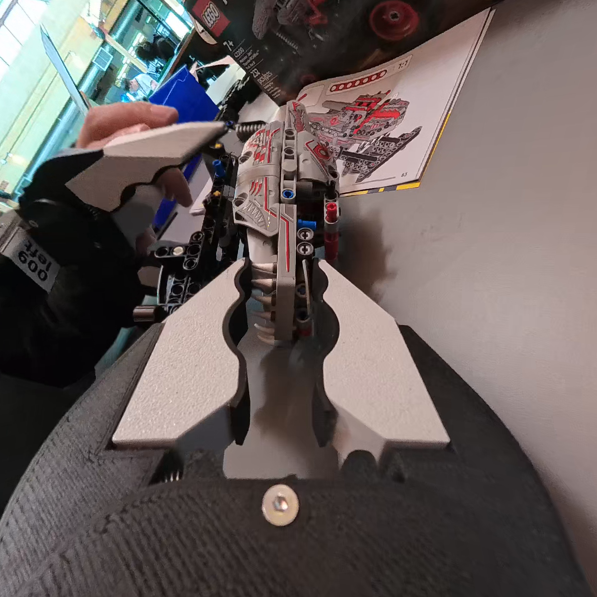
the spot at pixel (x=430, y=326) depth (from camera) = 13.9 centimetres
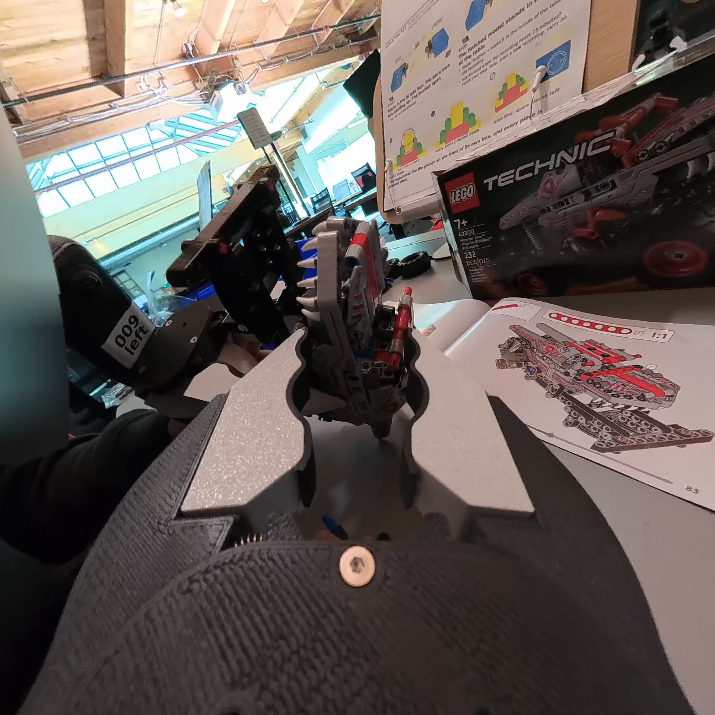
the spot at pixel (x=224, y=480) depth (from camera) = 6.7 centimetres
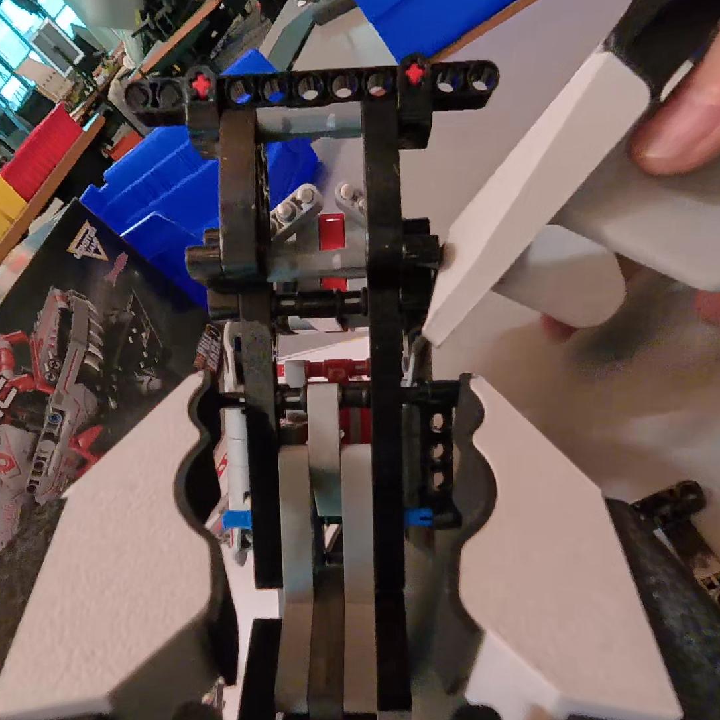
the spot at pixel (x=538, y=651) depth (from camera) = 6.4 centimetres
